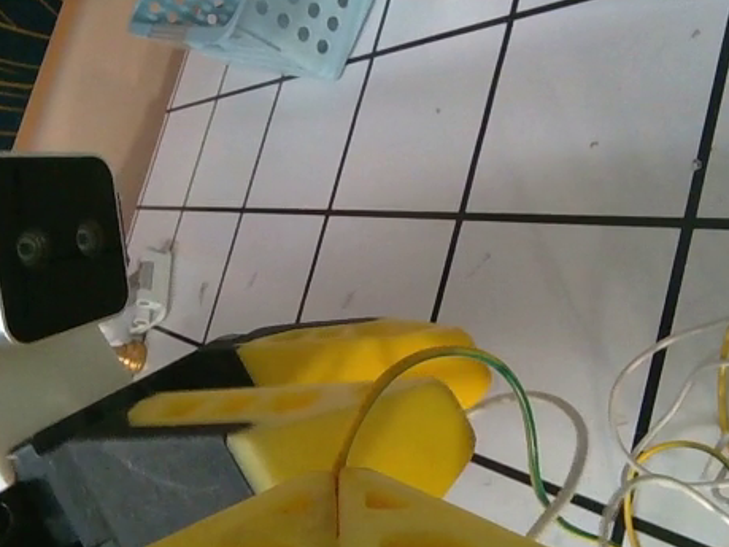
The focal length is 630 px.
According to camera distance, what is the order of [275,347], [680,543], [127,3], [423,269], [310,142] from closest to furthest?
[275,347], [680,543], [423,269], [310,142], [127,3]

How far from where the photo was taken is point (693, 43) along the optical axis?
23.5 cm

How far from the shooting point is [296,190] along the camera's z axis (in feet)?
1.315

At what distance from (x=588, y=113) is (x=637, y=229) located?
0.057 meters

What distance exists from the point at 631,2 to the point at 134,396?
0.789 ft

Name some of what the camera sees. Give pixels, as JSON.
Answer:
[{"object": "yellow-green strand", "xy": [448, 352]}]

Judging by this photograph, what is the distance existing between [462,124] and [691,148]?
0.364ft

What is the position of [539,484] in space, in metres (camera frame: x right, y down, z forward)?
(0.061, 0.074, 0.224)

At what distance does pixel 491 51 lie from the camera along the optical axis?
0.308m

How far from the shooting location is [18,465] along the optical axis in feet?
0.409

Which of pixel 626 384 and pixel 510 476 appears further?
pixel 510 476

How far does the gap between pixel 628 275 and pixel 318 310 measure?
171 mm

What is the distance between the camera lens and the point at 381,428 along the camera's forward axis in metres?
0.106

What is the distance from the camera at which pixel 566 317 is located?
0.241 meters

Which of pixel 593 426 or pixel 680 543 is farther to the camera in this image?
pixel 593 426

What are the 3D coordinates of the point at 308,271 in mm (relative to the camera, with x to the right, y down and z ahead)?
(-33, -1, 367)

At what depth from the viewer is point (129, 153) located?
663 mm

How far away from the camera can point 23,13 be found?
58.4 cm
